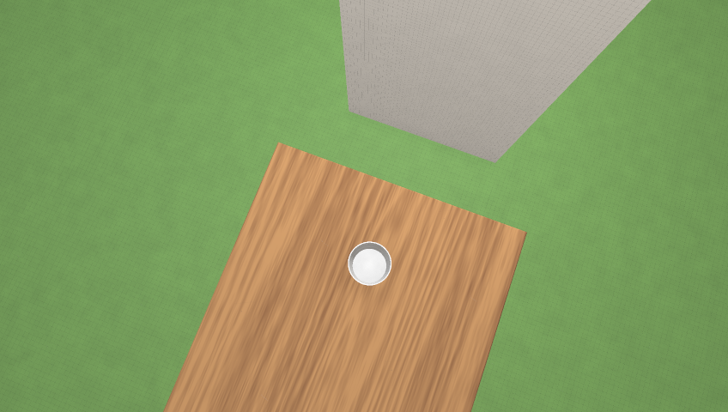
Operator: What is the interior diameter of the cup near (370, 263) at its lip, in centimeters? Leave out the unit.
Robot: 7.1
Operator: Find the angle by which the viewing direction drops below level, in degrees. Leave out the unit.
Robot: 79
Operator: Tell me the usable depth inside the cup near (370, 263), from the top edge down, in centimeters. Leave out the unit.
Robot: 5.8
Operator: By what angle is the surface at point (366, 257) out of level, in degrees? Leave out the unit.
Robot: 0
